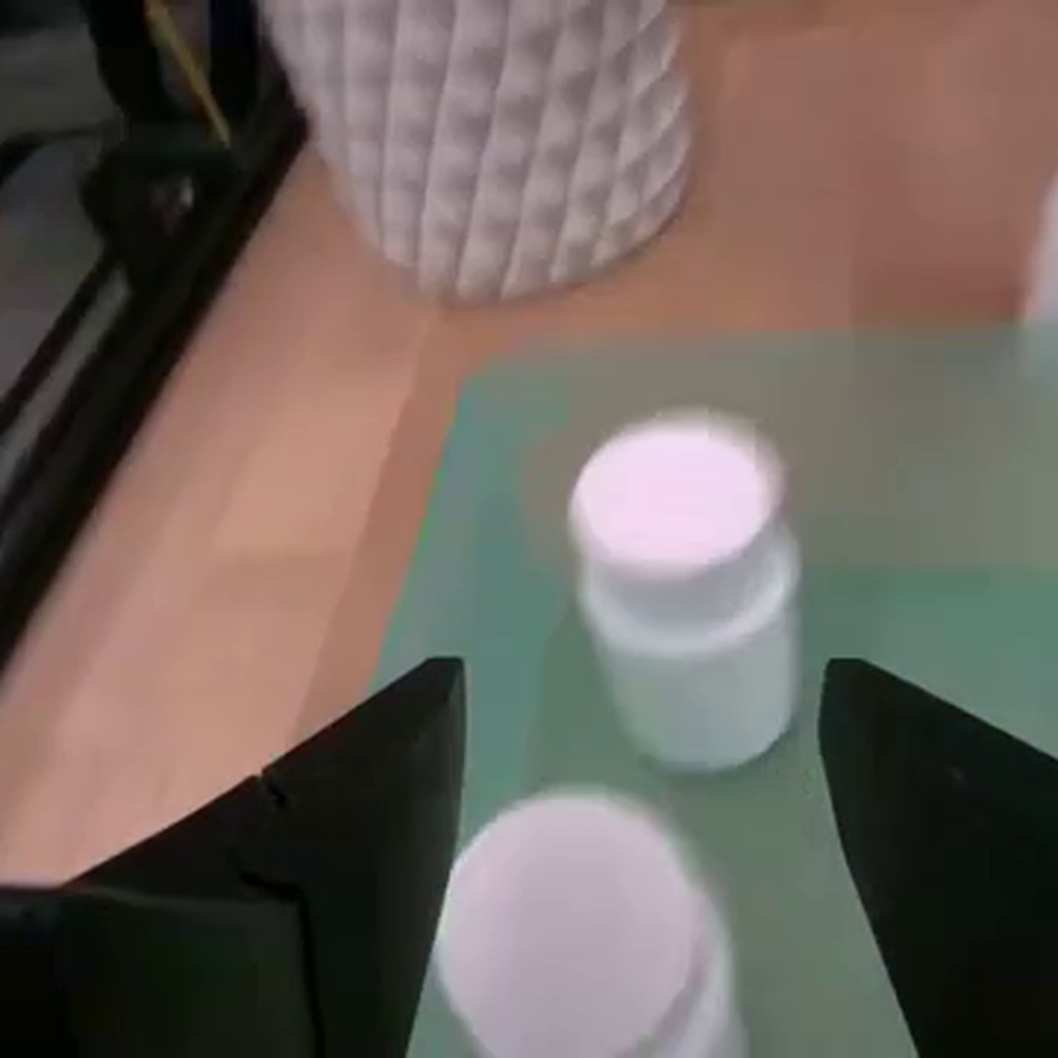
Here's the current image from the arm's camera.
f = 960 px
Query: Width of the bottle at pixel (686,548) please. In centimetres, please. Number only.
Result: 4.0
